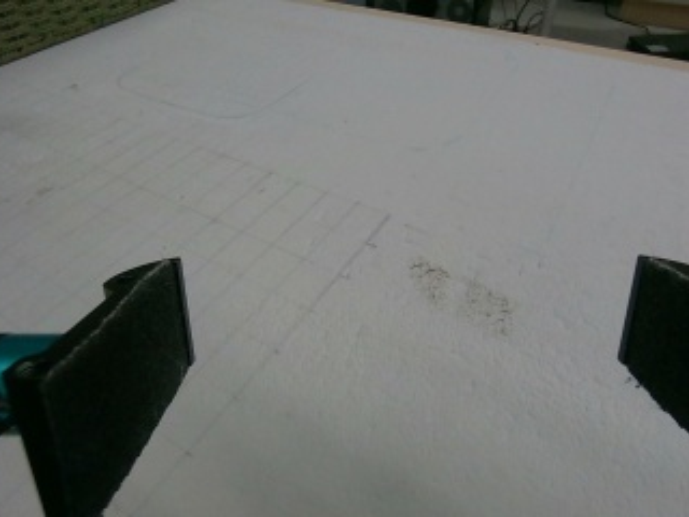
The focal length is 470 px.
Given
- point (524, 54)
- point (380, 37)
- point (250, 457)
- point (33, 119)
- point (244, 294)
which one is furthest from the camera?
point (380, 37)

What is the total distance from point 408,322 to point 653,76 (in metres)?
0.30

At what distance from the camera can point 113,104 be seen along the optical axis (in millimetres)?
347

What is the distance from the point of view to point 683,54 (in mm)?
1792

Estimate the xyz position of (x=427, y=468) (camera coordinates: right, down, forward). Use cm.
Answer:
(2.7, 6.9, 15.2)

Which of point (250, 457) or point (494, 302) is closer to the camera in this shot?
point (250, 457)

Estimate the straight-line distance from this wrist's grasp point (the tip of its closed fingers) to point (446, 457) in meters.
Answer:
0.08

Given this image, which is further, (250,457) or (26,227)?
(26,227)

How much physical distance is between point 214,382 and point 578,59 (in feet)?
1.20

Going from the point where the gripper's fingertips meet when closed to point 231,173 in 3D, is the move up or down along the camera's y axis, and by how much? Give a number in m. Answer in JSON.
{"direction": "up", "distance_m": 0.056}

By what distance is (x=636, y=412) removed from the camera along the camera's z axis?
0.530 feet

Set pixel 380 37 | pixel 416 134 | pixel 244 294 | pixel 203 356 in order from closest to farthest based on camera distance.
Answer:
pixel 203 356 → pixel 244 294 → pixel 416 134 → pixel 380 37

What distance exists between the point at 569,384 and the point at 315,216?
0.14 meters

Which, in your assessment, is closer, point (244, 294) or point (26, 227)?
point (244, 294)

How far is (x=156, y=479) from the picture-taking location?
15.4 centimetres

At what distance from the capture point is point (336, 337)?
7.49 inches

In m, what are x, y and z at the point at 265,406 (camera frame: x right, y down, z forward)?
(-0.028, 0.054, 0.171)

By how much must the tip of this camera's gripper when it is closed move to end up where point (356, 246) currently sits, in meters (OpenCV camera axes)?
(-0.006, -0.012, 0.115)

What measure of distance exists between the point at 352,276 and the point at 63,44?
0.41 meters

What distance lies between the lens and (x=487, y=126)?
0.988 feet

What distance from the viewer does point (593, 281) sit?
20.5cm

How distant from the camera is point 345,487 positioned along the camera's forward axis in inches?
5.87

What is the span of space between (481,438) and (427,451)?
1.9 centimetres

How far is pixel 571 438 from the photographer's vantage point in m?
0.16

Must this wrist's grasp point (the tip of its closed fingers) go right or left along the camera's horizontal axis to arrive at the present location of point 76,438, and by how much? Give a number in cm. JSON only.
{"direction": "left", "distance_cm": 4.5}

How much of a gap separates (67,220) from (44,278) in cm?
4.3

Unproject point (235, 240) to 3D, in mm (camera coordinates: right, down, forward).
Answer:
(-54, -9, 234)
